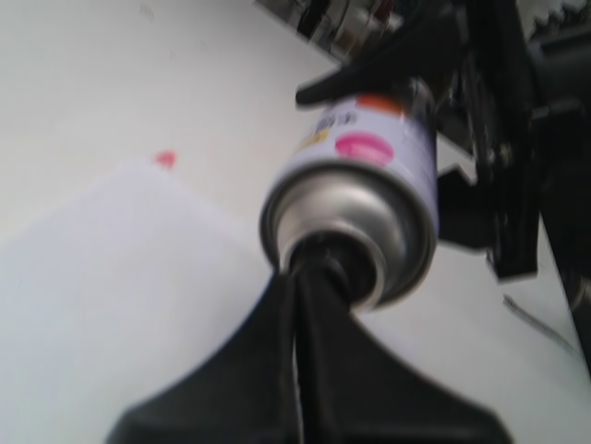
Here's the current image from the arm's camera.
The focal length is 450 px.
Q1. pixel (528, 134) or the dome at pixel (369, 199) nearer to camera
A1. the dome at pixel (369, 199)

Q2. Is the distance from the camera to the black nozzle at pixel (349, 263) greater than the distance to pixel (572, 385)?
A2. no

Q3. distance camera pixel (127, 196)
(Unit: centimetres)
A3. 27.7 centimeters

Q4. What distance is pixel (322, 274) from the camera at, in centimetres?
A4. 11.4 centimeters

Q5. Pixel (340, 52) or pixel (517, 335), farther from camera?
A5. pixel (340, 52)

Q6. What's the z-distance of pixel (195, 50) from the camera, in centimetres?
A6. 48.5 centimeters

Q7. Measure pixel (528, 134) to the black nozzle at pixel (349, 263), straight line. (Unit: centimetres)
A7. 9.0 centimeters

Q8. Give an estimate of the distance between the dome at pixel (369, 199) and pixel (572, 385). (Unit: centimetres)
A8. 36.3 centimeters

